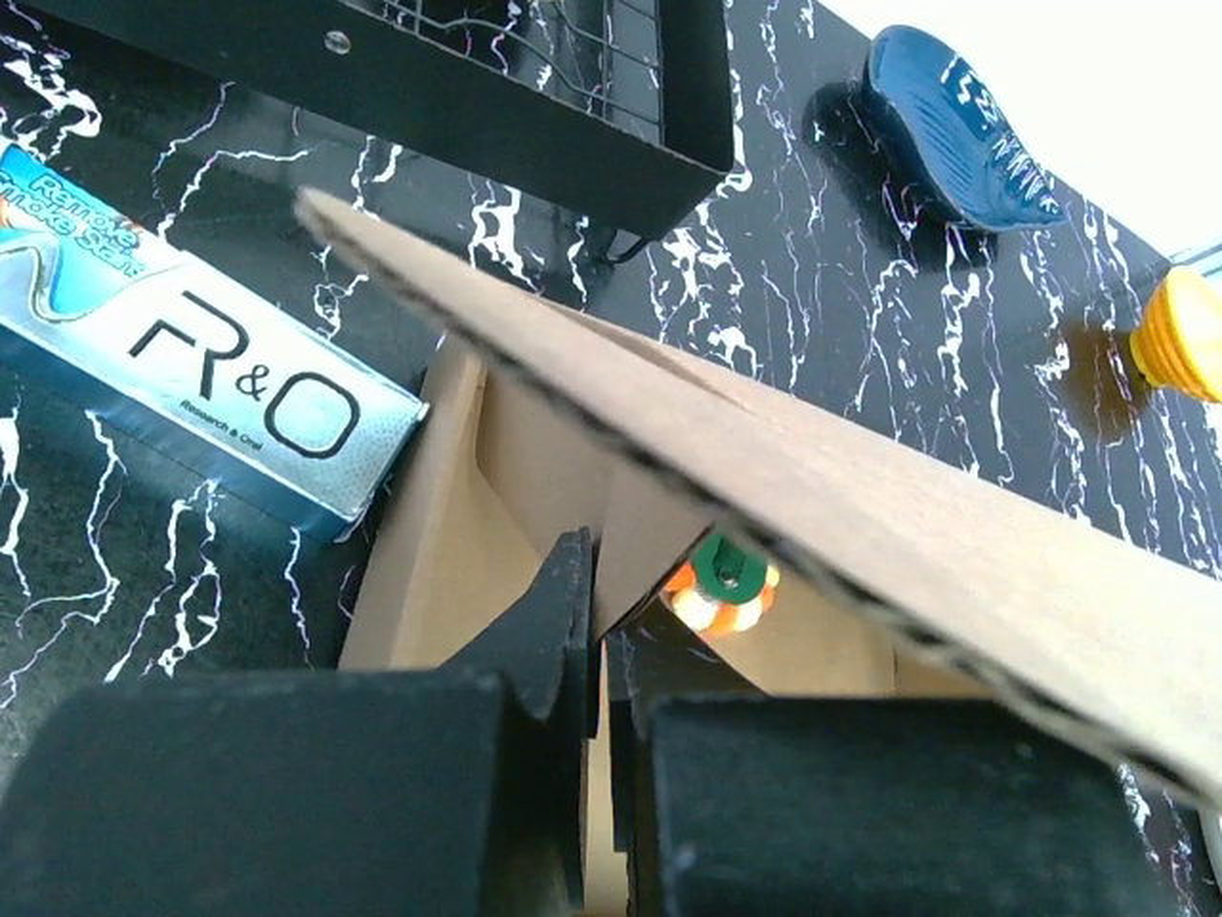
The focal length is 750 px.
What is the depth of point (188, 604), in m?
0.224
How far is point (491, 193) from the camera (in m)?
0.328
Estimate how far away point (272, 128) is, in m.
0.284
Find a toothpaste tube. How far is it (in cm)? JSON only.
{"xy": [117, 316], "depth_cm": 20.2}
